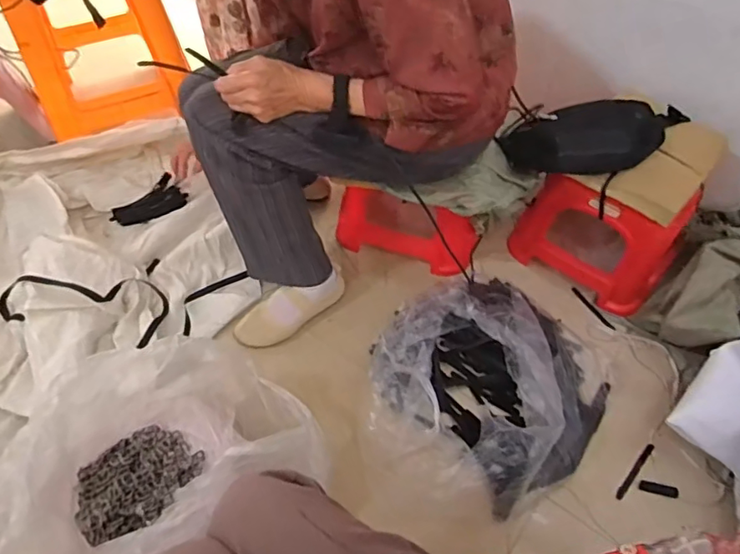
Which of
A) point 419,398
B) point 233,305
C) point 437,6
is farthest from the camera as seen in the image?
point 233,305

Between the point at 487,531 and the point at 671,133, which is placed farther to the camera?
the point at 671,133

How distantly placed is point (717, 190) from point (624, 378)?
52.7 centimetres

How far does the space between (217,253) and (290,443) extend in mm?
541

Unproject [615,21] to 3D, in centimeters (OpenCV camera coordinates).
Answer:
(56.0, -58.3, 122.8)

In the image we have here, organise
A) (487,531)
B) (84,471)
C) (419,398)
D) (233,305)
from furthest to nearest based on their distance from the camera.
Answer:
(233,305) > (419,398) > (487,531) > (84,471)

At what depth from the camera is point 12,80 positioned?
1.297 meters

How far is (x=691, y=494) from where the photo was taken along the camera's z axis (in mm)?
982

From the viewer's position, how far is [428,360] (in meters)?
1.044

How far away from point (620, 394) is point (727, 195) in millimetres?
565

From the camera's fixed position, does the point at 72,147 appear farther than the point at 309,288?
Yes

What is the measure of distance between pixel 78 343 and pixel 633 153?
1.103 m

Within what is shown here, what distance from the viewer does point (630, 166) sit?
1016 mm

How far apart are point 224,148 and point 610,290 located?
2.781 feet

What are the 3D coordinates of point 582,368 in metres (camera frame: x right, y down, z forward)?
(0.426, 0.183, 1.080)

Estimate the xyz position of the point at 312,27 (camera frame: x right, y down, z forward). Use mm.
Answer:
(-85, -373, 804)

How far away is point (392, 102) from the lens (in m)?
0.756

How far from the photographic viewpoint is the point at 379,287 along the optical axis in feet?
3.907

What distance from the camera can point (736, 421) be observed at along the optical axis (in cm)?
92.8

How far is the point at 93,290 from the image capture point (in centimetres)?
101.4

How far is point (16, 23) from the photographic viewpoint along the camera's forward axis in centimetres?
113.4

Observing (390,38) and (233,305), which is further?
(233,305)

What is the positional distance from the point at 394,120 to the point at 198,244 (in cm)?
58.2
